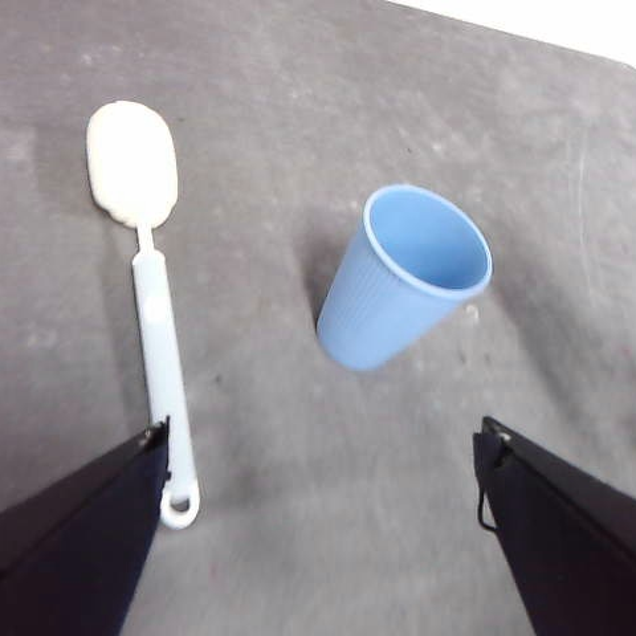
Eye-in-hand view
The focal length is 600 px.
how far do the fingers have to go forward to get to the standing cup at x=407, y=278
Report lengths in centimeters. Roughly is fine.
Roughly 19 cm.
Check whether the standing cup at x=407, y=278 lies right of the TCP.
yes
